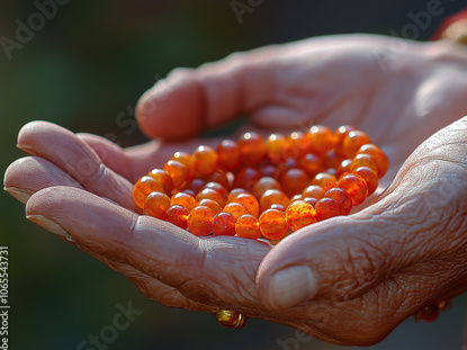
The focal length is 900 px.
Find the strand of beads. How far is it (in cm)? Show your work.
Pixel: (263, 184)
Opposite edges: (135, 202), (387, 163)
Size in pixels = sqrt((387 - 135)**2 + (202 - 163)**2) = 255 px
Physical size ~ 7.8 cm
Distance from the camera = focal length * physical size / size in pixels = 900 * 7.8 / 255 = 27.5 cm
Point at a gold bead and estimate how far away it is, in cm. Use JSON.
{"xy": [465, 33], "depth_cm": 32.3}
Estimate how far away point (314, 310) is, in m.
0.23
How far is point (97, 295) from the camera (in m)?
0.41
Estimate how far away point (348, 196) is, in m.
0.25
